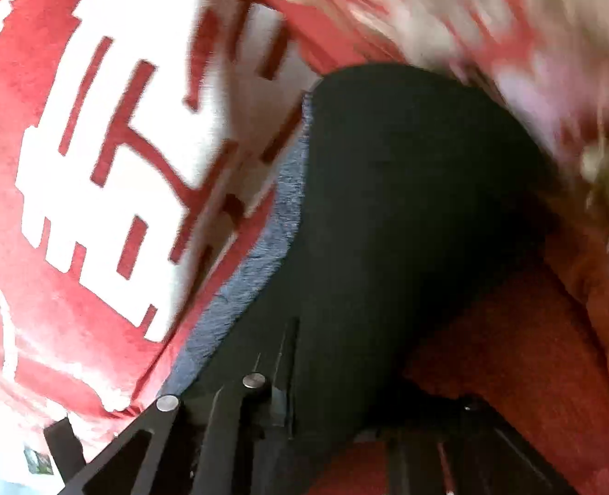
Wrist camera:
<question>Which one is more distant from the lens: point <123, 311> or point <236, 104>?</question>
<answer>point <123, 311></answer>
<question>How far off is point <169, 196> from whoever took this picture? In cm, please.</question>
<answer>roughly 21.4 cm</answer>
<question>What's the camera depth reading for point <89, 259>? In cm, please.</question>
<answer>roughly 23.6 cm</answer>
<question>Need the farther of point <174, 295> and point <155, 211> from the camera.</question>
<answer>point <174, 295></answer>
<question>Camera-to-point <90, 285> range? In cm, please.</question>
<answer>roughly 25.0 cm</answer>
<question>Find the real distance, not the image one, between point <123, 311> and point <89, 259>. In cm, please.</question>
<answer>roughly 7.1 cm</answer>
